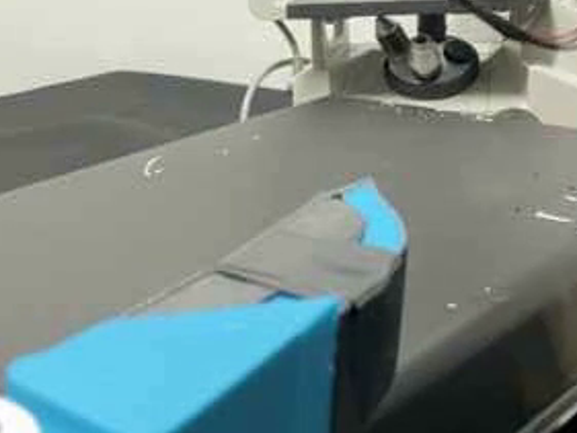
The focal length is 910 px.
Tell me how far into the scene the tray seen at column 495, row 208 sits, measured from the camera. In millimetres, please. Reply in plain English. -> It's roughly 392mm from the lens.
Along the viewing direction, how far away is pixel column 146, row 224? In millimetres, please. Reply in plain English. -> 401mm, roughly.
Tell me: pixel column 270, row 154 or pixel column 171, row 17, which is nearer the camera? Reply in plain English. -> That's pixel column 270, row 154.
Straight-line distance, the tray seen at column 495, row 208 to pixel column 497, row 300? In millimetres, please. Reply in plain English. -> Best guess: 85mm.
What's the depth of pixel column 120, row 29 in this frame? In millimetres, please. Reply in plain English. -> Looks like 1354mm.
